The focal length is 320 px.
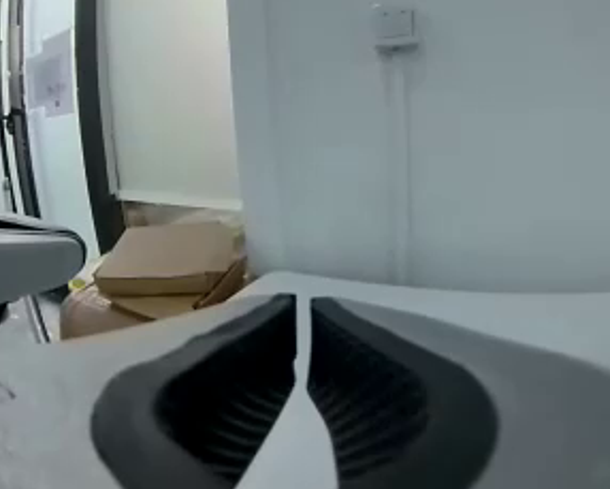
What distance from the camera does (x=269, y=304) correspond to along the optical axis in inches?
4.24

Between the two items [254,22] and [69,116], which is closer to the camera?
[254,22]

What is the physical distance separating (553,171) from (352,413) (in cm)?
66.7

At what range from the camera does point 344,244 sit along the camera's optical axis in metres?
0.736

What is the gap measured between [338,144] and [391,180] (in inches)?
5.30

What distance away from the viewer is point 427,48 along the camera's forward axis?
20.32 inches

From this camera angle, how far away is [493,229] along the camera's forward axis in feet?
2.037

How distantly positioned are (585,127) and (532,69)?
158 mm

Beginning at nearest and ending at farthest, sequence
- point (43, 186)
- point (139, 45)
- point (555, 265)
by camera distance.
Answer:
1. point (555, 265)
2. point (139, 45)
3. point (43, 186)

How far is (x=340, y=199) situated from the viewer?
696mm

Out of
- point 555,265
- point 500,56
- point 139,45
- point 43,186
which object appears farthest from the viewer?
point 43,186

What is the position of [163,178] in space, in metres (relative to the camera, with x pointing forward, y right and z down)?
(1.258, -0.592, -0.251)

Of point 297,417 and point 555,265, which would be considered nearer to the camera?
point 297,417

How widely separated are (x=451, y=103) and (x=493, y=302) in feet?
1.228

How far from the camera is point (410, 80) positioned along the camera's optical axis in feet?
1.811

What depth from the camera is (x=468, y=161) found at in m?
0.583

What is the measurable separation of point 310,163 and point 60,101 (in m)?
1.474

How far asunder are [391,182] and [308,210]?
19.6cm

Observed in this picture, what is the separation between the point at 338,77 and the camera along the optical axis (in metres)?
0.591

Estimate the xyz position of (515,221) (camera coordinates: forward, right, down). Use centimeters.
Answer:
(60.0, 42.4, -2.6)

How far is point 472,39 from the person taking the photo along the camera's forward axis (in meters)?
0.484

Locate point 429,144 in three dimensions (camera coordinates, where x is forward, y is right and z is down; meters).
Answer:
(0.593, 0.249, -0.187)
